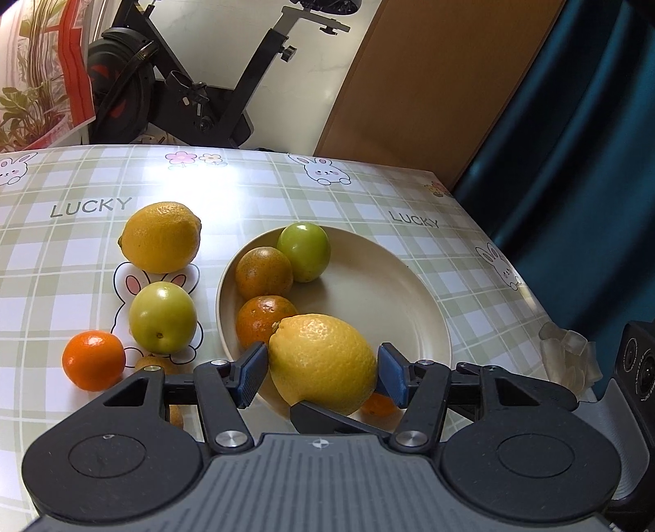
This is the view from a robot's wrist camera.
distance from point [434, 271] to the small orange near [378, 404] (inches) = 8
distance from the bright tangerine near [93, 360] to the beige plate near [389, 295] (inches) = 10
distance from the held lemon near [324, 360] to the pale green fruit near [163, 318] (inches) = 4
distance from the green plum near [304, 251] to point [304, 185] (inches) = 7
